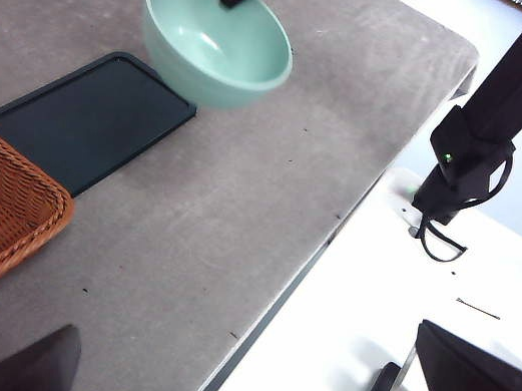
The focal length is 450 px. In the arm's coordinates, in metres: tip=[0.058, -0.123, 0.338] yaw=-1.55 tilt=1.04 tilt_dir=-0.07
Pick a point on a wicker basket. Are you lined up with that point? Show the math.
Wicker basket: at (12, 200)
Going straight down, the gripper lands: below the image
Offset right in the image ~ -0.209 m
Offset up in the image ~ 0.265 m
Image right, in the arm's axes = (cos(yaw), sin(yaw)) = (cos(-1.55), sin(-1.55)) = (0.021, -1.000)
Image up, in the arm's axes = (-sin(yaw), cos(yaw)) = (1.000, 0.021)
Move = offset right * image right + offset up * image up = -0.209 * (0.021, -1.000) + 0.265 * (1.000, 0.021) = (0.261, 0.215) m
Goal = tip + move = (0.058, -0.123) + (0.261, 0.215) = (0.319, 0.092) m
Length of the move = sqrt(0.261**2 + 0.215**2) = 0.338 m
Lined up (within 0.02 m)? 0.338 >= 0.02, so no
